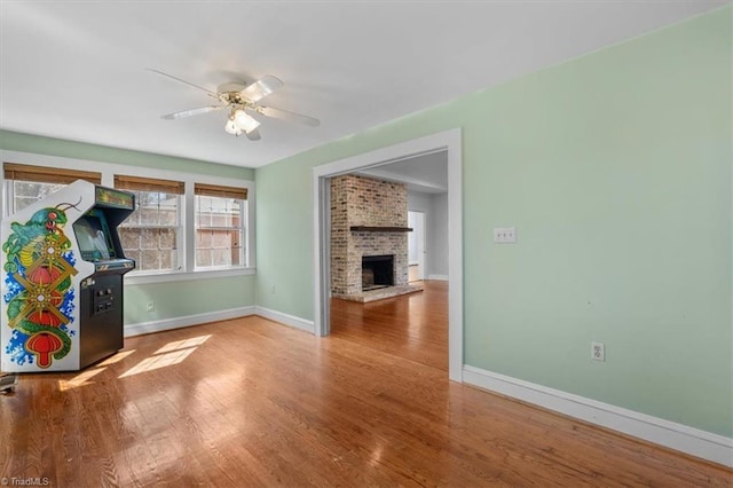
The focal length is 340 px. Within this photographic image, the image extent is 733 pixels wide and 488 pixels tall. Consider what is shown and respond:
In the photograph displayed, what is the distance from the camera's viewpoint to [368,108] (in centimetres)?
307

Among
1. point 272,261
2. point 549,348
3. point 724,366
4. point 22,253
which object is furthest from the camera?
point 272,261

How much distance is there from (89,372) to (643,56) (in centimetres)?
488

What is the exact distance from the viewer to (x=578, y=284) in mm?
2277

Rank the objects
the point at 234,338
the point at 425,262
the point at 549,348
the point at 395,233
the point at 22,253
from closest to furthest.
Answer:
1. the point at 549,348
2. the point at 22,253
3. the point at 234,338
4. the point at 395,233
5. the point at 425,262

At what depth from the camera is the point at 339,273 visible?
718cm

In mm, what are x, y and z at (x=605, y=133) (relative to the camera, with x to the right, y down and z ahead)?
(1506, -697, 2152)

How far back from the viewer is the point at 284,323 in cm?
488

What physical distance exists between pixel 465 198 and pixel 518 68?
3.26 ft

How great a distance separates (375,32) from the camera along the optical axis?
1.95 meters

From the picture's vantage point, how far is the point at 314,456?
1905mm

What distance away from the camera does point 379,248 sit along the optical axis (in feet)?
25.5

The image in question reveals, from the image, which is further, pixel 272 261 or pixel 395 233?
pixel 395 233

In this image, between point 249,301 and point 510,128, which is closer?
point 510,128

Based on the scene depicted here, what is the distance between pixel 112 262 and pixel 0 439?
1725 mm

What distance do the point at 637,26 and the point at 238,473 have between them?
3.26 meters

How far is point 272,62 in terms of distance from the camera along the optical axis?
7.37 ft

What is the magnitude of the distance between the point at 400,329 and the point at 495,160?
2.75 meters

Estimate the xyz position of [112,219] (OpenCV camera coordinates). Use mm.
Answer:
(-2910, -283, 3916)

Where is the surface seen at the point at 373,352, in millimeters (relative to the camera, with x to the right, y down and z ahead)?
(81, 1174, 3703)

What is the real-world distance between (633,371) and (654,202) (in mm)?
1024

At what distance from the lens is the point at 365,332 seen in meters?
4.50
